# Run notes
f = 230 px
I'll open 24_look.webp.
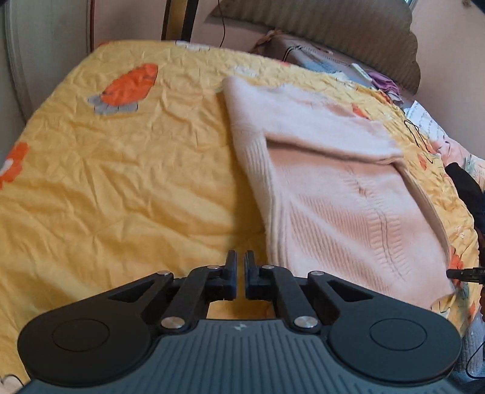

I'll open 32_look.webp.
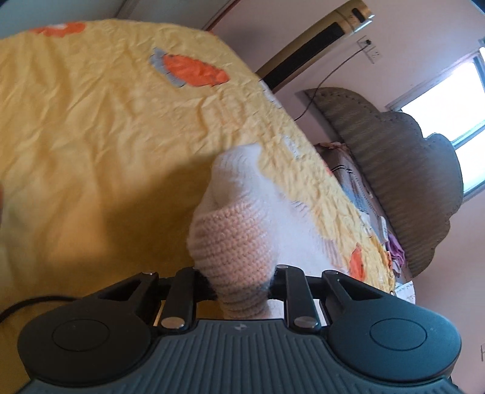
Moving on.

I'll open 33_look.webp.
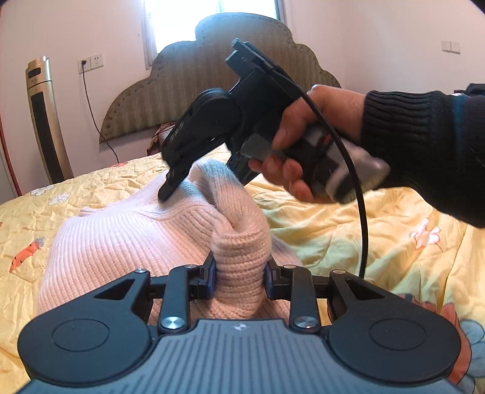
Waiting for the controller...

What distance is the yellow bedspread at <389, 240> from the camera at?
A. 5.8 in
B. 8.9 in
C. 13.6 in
B
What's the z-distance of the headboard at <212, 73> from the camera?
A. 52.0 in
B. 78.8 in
A
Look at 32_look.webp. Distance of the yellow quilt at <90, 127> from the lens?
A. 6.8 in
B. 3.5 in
A
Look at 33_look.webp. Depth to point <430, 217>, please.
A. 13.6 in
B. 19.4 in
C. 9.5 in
C
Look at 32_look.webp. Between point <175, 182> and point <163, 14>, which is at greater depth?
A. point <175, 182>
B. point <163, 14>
B
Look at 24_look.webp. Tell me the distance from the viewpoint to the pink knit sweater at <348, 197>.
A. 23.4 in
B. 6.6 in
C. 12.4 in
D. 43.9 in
C
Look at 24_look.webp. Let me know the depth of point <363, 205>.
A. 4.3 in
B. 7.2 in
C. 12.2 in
C
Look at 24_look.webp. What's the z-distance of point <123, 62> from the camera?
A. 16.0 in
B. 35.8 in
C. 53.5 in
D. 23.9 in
A
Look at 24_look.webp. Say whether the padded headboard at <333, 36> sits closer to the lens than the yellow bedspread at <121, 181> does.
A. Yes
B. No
B
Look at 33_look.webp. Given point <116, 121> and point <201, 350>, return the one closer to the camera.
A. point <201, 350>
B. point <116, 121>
A
